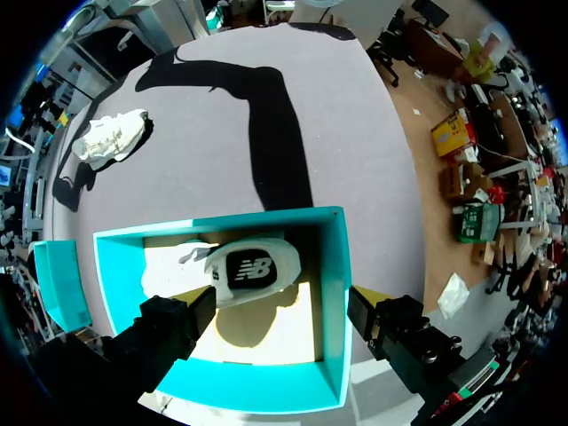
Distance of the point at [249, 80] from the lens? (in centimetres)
Approximately 34.6 cm.
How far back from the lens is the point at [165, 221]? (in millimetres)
Approximately 327 mm.
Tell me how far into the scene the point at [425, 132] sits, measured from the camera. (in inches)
Approximately 43.2 in.
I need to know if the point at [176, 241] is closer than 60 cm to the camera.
Yes.
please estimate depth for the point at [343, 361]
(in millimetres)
Approximately 175 mm.
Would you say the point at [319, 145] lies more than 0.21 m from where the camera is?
Yes.
